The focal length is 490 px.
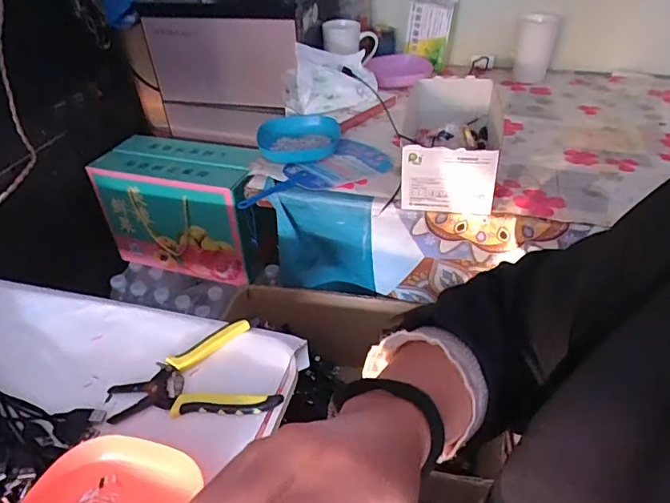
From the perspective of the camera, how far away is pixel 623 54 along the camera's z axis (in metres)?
0.930

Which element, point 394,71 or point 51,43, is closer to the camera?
point 51,43

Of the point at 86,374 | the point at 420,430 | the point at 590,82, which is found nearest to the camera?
the point at 420,430

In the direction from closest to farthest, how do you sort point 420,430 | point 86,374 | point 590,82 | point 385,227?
1. point 420,430
2. point 86,374
3. point 385,227
4. point 590,82

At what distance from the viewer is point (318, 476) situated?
17.3 centimetres

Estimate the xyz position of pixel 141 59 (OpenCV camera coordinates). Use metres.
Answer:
(-0.381, -0.377, 0.965)

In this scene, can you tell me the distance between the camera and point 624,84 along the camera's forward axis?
96.4cm

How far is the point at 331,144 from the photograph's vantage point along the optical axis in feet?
2.721

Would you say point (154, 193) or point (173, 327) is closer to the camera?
point (173, 327)

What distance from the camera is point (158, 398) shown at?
1.546 ft

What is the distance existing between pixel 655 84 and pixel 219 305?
0.965m

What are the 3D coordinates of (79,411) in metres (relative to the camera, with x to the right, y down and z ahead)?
(-0.243, 0.152, 0.467)

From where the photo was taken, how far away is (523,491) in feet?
0.766

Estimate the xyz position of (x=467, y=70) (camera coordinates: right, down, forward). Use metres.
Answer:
(0.295, -0.402, 1.089)

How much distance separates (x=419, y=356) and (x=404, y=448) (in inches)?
3.10

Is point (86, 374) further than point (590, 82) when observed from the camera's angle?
No

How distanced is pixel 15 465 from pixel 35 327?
0.202 meters

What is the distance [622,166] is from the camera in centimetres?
73.0

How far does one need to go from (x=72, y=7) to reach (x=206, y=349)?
709mm

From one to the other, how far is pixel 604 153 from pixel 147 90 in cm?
86.6

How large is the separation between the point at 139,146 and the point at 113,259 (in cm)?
25.8

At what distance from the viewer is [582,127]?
83.9cm

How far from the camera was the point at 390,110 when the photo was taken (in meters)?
0.897
